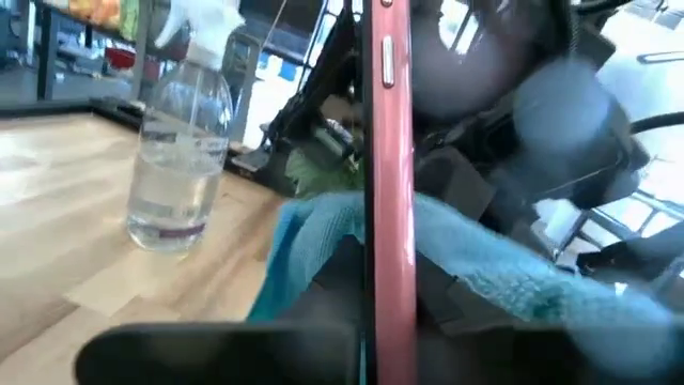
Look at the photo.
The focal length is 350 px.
Query: In this image, is pixel column 234, row 261 over 200 mm away from the camera? (Y/N)
Result: Y.
Query: Is pixel column 131, row 266 out past 800 mm from the camera? (Y/N)
Result: N.
Query: Pick the nearer of pixel column 42, row 248 and pixel column 94, row 56.
Result: Pixel column 42, row 248.
Query: Would pixel column 223, row 95 be farther from the viewpoint than pixel column 113, row 186? (Y/N)
Result: N.
Query: Any idea how far pixel column 223, row 95 is from pixel column 42, row 248?
Result: About 218 mm.
Query: Along the viewing direction, how far away is pixel column 159, row 293?
Result: About 318 mm.
